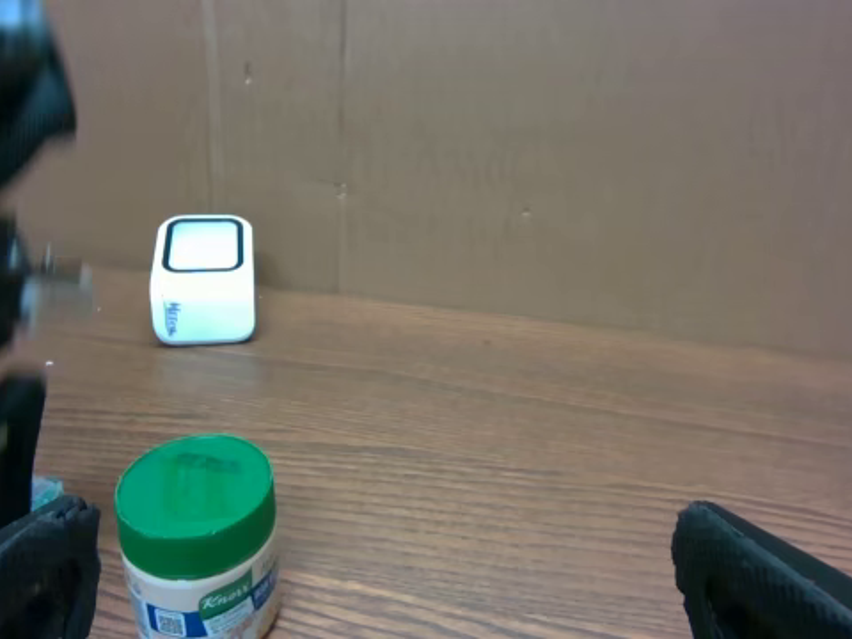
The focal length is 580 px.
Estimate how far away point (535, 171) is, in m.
0.57
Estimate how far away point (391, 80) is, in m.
0.56
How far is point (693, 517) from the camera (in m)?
0.09
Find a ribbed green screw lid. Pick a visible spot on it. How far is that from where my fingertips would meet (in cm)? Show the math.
Where the fingertips would meet: pixel (398, 528), depth: about 9.5 cm
Ribbed green screw lid: pixel (197, 485), depth: about 24.7 cm
Forward = object depth - fingertip depth = 24.7 - 9.5 = 15.2 cm
Right of the fingertips: about -8.7 cm
Down from the fingertips: about 3.8 cm
Straight-line distance = sqrt(forward^2 + right^2 + down^2) = sqrt(15.2^2 + (-8.7)^2 + 3.8^2) = 17.9 cm
